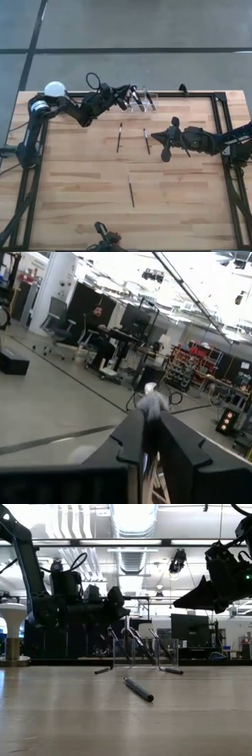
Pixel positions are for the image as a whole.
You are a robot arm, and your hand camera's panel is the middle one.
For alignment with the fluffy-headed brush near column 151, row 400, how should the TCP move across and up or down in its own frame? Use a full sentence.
Relative to where the gripper currently aims, the fluffy-headed brush near column 151, row 400 lies 0.2 cm left and 1.0 cm up.
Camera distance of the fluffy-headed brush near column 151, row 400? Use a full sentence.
The fluffy-headed brush near column 151, row 400 sits 10.5 cm from the camera.
